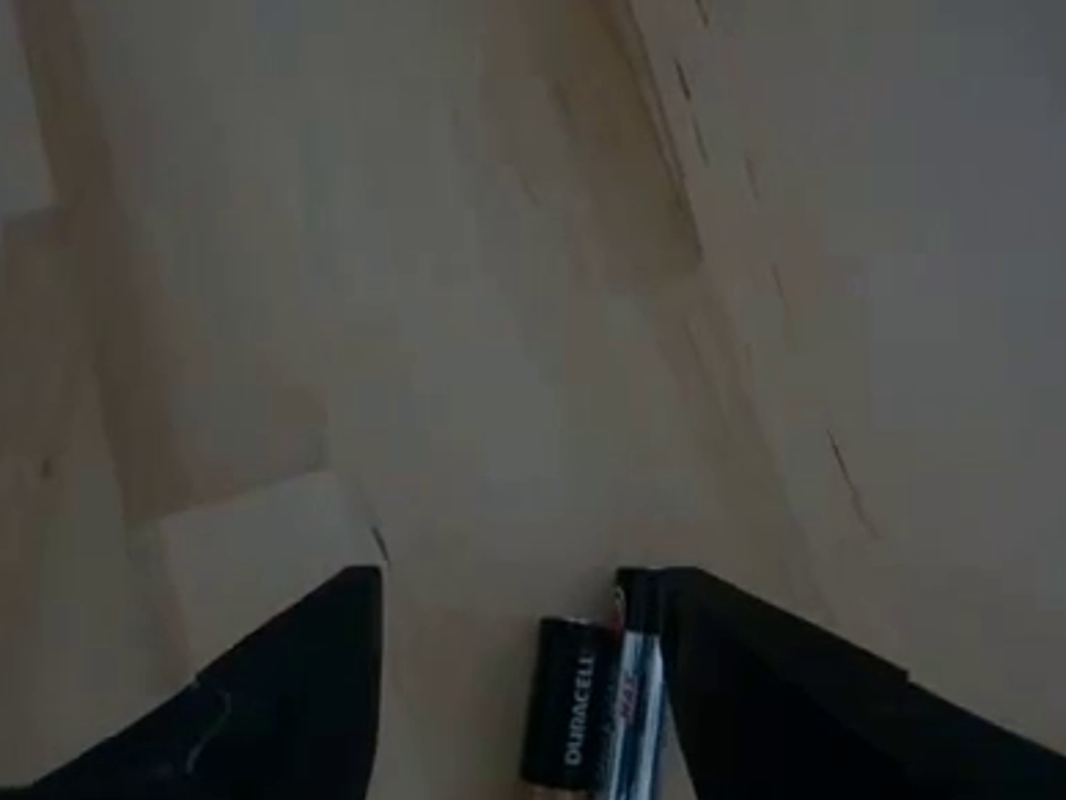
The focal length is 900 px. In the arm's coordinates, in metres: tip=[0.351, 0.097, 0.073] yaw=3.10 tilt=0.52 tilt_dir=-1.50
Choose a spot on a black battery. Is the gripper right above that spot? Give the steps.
Black battery: at (556, 738)
Where the gripper would land: (510, 595)
Offset right in the image ≈ 0.008 m
Offset up in the image ≈ -0.027 m
Image right, in the arm's axes = (cos(yaw), sin(yaw)) = (cos(3.10), sin(3.10)) = (-0.999, 0.042)
Image up, in the arm's axes = (-sin(yaw), cos(yaw)) = (-0.042, -0.999)
Move = offset right × image right + offset up × image up = 0.008 × (-0.999, 0.042) + (-0.027) × (-0.042, -0.999) = (-0.007, 0.027) m
Goal = tip + move = (0.351, 0.097) + (-0.007, 0.027) = (0.344, 0.124) m
Distance to move = √((-0.007)² + 0.027²) = 0.028 m
Lined up (within 0.02 m)? 0.028 ≥ 0.02, so no
